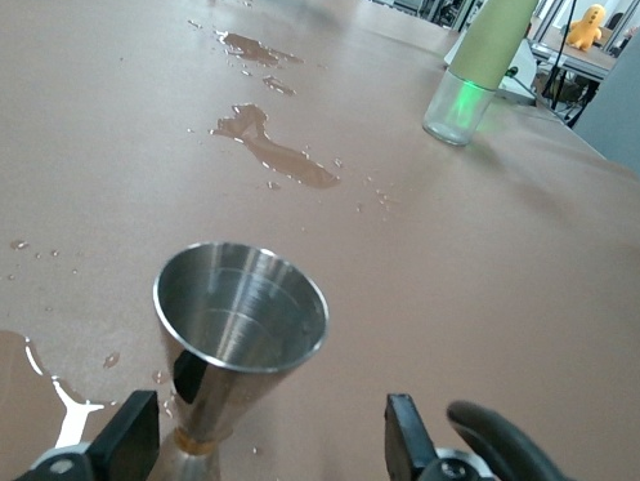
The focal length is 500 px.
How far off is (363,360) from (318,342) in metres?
0.18

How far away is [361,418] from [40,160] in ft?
0.93

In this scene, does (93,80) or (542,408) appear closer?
(542,408)

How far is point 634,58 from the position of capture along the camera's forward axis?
1.75 metres

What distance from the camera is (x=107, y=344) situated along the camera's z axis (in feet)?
0.81

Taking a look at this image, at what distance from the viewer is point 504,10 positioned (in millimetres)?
610

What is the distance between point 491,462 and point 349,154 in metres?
0.46

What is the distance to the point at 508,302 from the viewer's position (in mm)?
410

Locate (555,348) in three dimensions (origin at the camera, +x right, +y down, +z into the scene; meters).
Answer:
(0.177, 0.081, 0.380)

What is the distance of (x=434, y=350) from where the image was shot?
1.085 ft

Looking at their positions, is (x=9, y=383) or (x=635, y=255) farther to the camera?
(x=635, y=255)

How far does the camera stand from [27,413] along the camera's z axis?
0.21m

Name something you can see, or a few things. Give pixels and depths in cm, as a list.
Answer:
- tall pale yellow-green bottle (492, 40): 62.6 cm
- steel jigger (241, 311): 15.7 cm

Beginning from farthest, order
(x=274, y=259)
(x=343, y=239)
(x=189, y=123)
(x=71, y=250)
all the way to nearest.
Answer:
(x=189, y=123)
(x=343, y=239)
(x=71, y=250)
(x=274, y=259)

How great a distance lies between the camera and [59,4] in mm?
629

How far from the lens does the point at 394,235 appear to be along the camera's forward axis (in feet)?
1.43

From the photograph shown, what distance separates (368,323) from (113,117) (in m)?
0.29

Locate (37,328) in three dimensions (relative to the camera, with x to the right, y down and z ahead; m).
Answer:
(-0.140, 0.043, 0.241)
